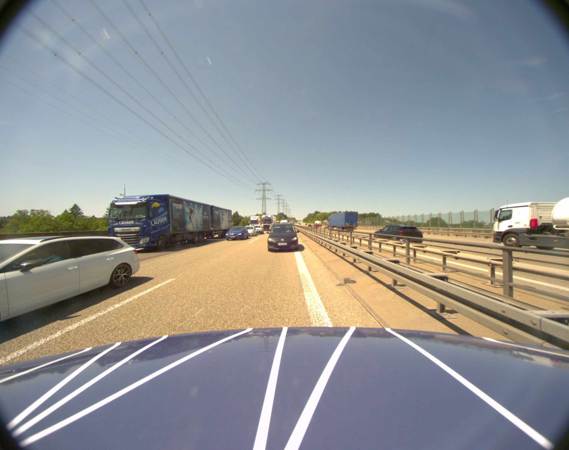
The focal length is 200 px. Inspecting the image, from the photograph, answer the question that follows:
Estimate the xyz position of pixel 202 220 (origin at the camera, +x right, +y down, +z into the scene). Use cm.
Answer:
(-831, -70, 1993)

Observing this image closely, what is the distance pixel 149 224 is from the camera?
12.4 metres

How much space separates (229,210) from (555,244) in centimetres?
2957

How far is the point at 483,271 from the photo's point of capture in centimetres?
488

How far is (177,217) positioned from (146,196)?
8.42 feet

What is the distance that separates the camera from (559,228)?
1114 cm

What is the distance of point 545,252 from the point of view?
11.6 meters

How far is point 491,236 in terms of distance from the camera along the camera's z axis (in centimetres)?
2328

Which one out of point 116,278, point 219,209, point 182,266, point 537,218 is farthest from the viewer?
point 219,209

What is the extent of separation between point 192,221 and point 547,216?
2457 centimetres

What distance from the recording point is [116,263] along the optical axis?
17.0 feet

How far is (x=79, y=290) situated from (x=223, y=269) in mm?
3978

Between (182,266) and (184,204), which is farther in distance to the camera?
(184,204)

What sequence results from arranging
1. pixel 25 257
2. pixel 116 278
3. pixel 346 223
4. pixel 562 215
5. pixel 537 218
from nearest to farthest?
pixel 25 257, pixel 116 278, pixel 562 215, pixel 537 218, pixel 346 223

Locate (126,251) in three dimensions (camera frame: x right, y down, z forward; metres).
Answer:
(-4.60, 0.70, 5.77)

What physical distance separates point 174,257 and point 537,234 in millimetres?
21539

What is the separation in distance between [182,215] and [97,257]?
486 inches

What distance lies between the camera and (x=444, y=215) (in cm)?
3081

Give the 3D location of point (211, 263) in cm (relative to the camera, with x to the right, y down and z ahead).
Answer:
(-333, 163, 896)

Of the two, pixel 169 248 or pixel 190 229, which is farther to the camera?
pixel 190 229

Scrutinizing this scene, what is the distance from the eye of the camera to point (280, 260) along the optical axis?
9372 mm

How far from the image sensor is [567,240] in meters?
10.8

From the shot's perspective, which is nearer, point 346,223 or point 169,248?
point 169,248
